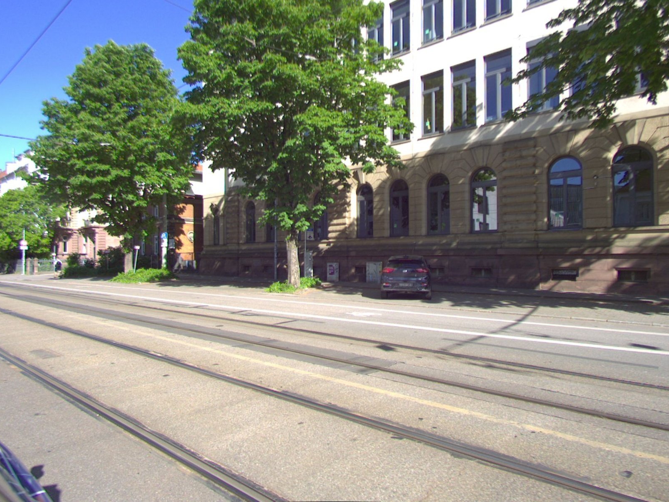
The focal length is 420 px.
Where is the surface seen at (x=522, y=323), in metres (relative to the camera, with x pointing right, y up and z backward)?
(4.25, -1.60, -9.42)

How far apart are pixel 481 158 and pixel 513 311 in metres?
9.45

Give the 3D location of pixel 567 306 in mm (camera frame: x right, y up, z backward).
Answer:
(6884, -1587, -12334)

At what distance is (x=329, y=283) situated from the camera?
22.6 meters

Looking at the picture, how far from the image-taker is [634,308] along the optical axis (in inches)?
458

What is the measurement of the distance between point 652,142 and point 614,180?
1679 mm

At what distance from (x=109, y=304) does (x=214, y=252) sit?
1968 centimetres

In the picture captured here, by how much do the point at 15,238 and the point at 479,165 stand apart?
155ft

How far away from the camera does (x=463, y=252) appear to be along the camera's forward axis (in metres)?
19.1

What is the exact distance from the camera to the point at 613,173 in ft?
52.1

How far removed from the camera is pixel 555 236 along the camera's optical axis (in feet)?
55.5

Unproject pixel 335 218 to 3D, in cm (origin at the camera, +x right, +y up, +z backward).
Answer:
(8, 185, -2416)

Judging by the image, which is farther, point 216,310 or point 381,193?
point 381,193

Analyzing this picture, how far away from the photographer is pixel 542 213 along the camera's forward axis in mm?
17228

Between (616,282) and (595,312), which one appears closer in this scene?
(595,312)

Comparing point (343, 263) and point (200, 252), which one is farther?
point (200, 252)

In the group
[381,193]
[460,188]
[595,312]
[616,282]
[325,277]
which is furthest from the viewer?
[325,277]

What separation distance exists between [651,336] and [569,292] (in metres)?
8.43

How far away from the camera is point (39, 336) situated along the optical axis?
7807 millimetres

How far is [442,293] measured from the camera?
1689 centimetres

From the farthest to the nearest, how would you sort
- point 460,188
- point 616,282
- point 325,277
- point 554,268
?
point 325,277
point 460,188
point 554,268
point 616,282

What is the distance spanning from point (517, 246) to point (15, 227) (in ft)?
159

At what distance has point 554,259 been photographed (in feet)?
54.9
